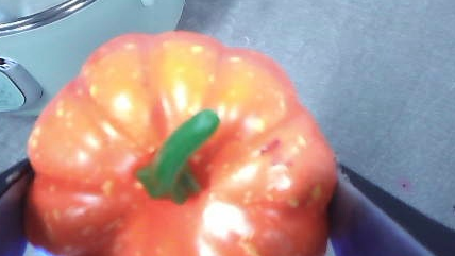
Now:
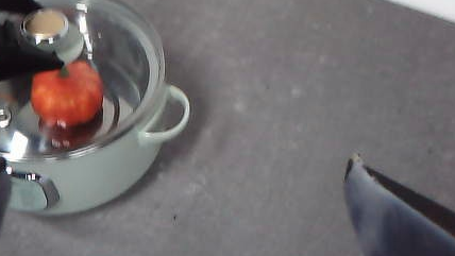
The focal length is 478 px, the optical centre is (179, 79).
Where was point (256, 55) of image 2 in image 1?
out of view
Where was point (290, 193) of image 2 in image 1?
[371, 59]
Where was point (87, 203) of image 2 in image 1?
hidden
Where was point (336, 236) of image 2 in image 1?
[442, 111]
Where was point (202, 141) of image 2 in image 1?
[240, 3]
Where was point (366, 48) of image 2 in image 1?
out of view
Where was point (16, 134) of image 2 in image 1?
out of view
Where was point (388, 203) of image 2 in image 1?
on the gripper
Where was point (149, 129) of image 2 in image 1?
out of view
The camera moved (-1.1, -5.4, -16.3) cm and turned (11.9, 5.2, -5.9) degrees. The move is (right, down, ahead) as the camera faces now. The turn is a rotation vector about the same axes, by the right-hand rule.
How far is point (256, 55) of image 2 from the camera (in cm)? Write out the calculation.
In image 1: out of view, so can't triangulate
Depth ≈ 72.1 cm
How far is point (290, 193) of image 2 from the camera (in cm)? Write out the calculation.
In image 1: (371, 59)
Lens distortion: small
Corrected for the turn = (371, 59) rotated by (-11.9, -5.2, 5.9) degrees = (321, 175)
Shift in x = 321 - 290 = 31 px
Pixels from centre = 321 - 179 = 142 px
Depth = (focal length * move right - pixels from centre * move ahead) / shift = (478 * (-1.1) - 142 * (-16.3)) / 31 = (-525.8 - (-2314.6)) / 31 = 1788.8 / 31 = 57.7 cm
